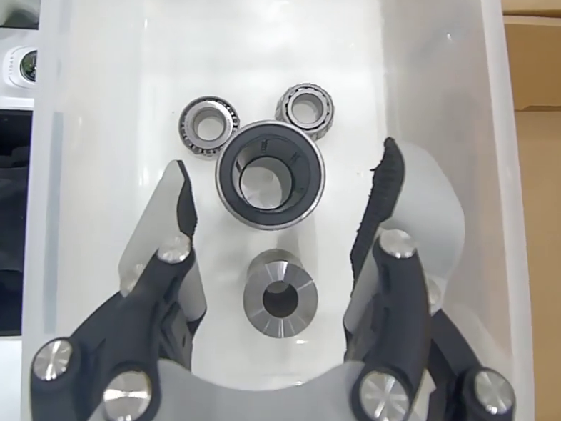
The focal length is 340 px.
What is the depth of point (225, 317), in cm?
21.5
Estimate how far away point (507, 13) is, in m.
0.169
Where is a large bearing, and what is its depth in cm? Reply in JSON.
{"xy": [255, 184], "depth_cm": 22.3}
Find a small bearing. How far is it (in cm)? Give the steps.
Location: (208, 121)
Edges: (188, 147), (225, 100)
Size in pixels = √((225 − 188)² + (147 − 100)²) = 60 px
True size ≈ 3.7 cm
Distance = focal length × true size ÷ size in pixels = 340 × 3.7 ÷ 60 = 21.0 cm
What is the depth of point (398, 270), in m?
0.079
